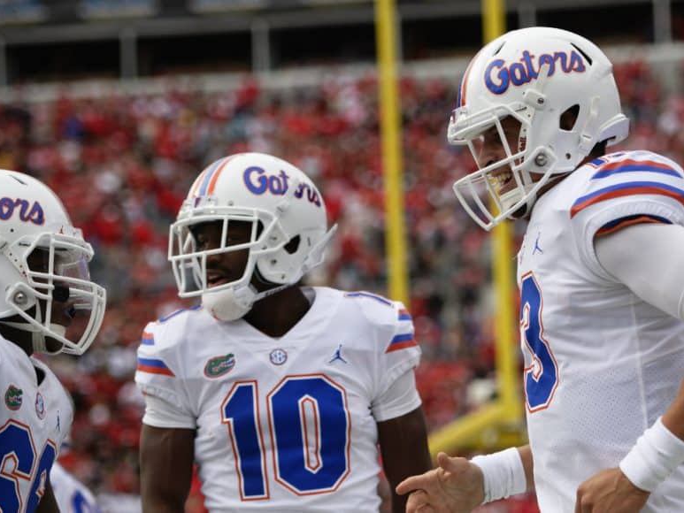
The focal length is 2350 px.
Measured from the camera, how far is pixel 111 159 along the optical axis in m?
30.3

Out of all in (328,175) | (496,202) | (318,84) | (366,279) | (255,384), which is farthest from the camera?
(318,84)

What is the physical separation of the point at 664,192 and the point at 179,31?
113 ft

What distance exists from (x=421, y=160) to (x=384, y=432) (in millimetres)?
21911

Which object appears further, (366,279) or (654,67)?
(654,67)

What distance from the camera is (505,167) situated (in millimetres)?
4679

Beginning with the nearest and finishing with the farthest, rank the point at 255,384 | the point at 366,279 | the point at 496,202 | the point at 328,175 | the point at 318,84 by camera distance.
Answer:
the point at 496,202 < the point at 255,384 < the point at 366,279 < the point at 328,175 < the point at 318,84

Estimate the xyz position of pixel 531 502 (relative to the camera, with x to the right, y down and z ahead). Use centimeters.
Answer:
(128, 167, 1594)

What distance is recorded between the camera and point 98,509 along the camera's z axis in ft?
25.9

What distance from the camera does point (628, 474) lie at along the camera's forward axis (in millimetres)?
3754

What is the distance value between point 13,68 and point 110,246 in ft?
45.8

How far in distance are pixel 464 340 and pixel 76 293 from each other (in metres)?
16.5

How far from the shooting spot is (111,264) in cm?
2480

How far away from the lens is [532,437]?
4468 millimetres

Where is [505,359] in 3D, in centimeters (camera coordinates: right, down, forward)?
(99, 62, 1416)

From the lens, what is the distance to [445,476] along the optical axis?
462 cm

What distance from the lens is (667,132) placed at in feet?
88.5

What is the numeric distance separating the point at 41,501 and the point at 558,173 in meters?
1.52

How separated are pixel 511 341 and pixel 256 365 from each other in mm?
8738

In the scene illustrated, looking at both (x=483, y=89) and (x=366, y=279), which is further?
(x=366, y=279)

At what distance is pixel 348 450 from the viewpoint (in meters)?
5.61

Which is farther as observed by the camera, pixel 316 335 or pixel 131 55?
pixel 131 55

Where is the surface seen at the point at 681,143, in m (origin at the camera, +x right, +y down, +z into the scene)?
(3.80, -1.26, 26.33)
